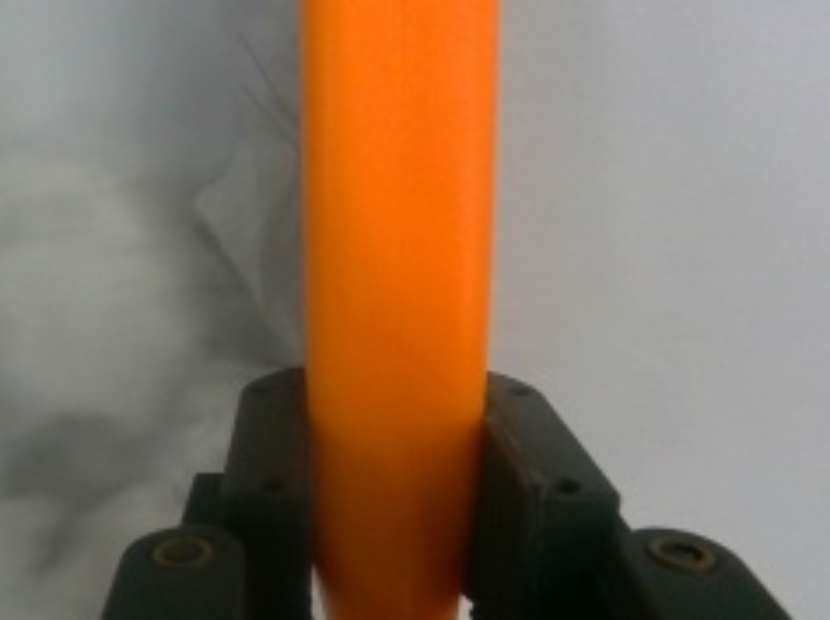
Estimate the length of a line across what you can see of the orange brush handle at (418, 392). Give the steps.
True size ≈ 2.0 cm
Endpoints: (309, 392), (481, 392)
Size in the image = 481 - 309 = 172 px
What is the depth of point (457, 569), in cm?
9.4
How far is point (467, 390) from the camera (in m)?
0.09
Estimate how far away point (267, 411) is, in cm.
9.6
